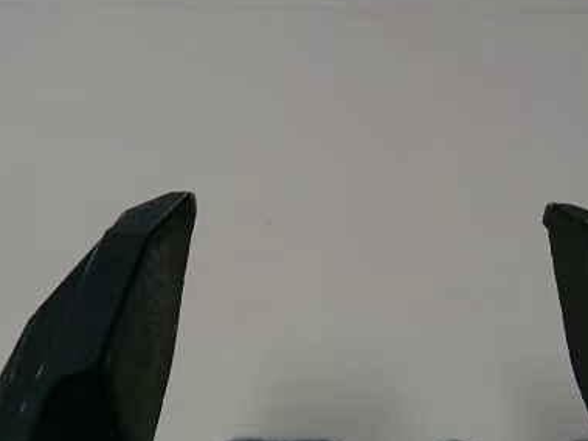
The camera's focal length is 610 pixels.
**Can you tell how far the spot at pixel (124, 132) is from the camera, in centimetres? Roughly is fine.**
Roughly 31 cm.

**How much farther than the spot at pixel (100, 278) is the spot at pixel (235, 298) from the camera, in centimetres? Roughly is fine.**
Roughly 14 cm.

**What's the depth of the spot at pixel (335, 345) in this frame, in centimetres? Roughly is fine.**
Roughly 21 cm.

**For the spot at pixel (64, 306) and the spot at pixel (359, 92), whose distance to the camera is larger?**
The spot at pixel (359, 92).

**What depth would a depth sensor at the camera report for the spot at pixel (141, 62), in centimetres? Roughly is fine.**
Roughly 37 cm.

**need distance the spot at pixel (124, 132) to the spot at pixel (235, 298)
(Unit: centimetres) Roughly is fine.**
Roughly 13 cm.

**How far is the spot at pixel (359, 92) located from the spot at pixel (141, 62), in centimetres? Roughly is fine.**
Roughly 13 cm.

